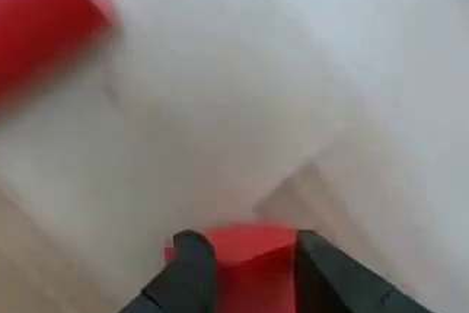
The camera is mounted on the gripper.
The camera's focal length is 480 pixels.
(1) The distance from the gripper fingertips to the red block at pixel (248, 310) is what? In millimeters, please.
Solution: approx. 14 mm
